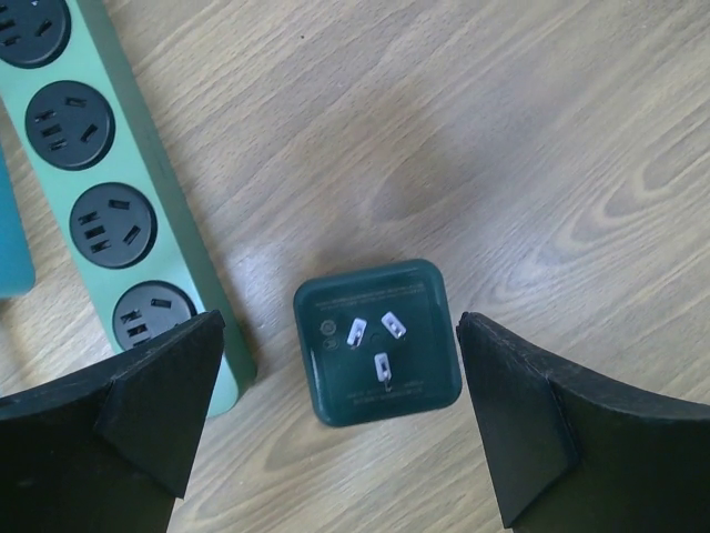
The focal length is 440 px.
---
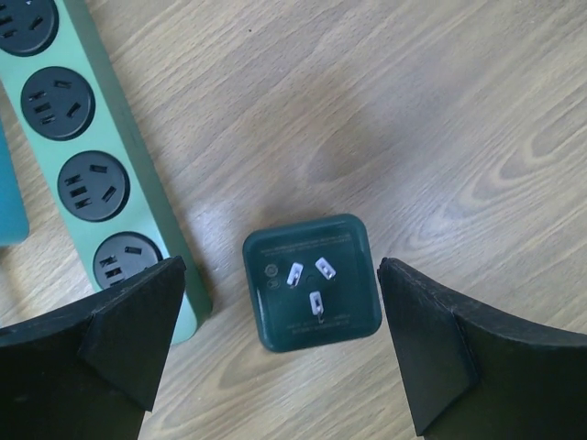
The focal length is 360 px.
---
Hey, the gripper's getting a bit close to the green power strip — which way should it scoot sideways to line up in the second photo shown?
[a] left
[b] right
[a] left
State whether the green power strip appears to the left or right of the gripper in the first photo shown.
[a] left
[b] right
[a] left
